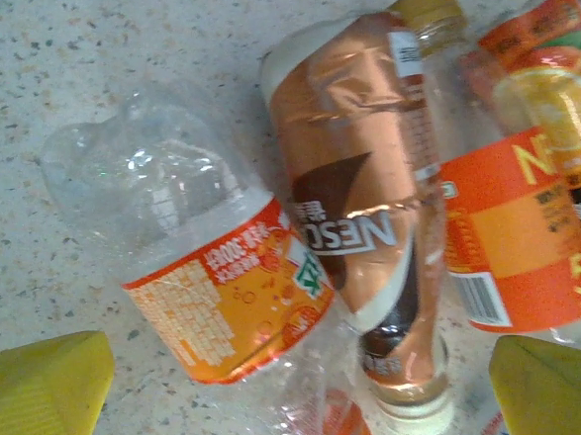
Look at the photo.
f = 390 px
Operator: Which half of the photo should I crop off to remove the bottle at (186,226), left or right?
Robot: left
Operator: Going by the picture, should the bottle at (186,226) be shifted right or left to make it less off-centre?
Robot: right
